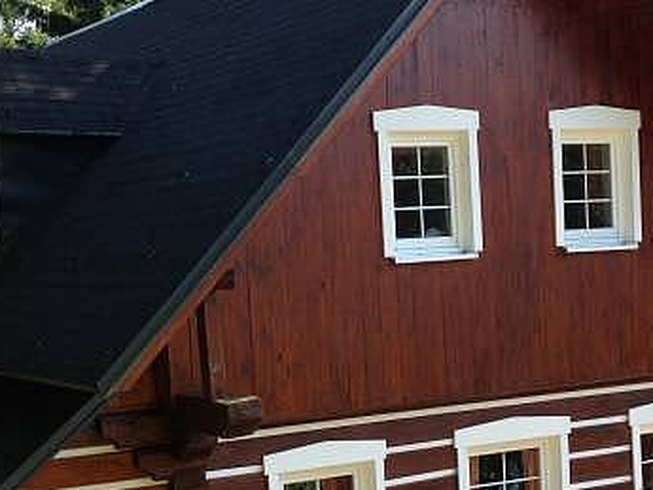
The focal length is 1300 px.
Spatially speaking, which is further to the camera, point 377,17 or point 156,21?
point 156,21

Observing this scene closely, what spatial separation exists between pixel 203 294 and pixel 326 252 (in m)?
1.78

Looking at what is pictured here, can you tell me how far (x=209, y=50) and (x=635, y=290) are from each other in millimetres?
4772

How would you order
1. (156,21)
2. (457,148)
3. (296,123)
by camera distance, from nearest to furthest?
(296,123), (457,148), (156,21)

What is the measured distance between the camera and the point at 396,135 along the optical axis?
1094 centimetres

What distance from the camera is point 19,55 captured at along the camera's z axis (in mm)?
12872

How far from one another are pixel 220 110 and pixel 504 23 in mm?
2622

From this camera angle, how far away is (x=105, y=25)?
1936 cm

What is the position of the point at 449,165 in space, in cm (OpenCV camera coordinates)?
(107, -69, 1127)

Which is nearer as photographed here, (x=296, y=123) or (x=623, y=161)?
(x=296, y=123)

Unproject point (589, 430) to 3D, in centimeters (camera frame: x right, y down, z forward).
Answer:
(245, 173, 1192)

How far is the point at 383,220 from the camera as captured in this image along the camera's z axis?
10726mm

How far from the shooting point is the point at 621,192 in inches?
481

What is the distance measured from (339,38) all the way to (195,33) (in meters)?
3.89

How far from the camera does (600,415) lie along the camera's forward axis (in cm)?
1200

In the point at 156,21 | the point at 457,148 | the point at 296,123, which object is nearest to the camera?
the point at 296,123

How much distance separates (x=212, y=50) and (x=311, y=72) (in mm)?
2913

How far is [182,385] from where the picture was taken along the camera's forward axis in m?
9.85

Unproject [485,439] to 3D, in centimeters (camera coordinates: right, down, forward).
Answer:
(140, 172, 1130)

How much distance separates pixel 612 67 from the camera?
12077 mm

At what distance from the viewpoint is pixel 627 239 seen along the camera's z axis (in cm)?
1213

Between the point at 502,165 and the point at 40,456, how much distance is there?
4817mm

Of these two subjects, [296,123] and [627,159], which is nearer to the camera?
[296,123]
